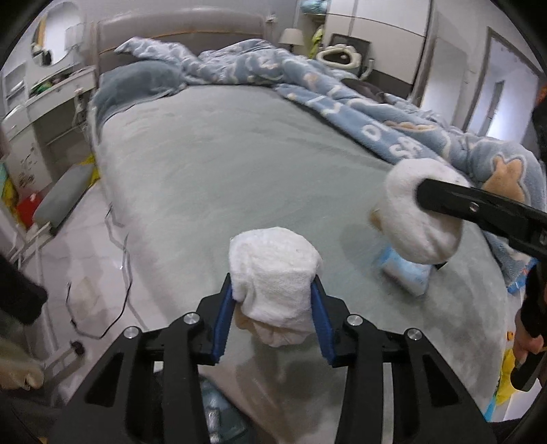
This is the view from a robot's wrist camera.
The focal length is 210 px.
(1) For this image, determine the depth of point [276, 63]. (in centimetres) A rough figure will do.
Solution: 62 centimeters
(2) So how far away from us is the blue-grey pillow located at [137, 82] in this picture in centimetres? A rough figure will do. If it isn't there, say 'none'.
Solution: 55 centimeters
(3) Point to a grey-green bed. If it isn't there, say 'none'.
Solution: [222, 164]
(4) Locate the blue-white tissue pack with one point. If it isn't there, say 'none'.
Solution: [407, 270]
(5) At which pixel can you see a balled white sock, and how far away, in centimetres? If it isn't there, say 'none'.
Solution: [274, 270], 10 centimeters
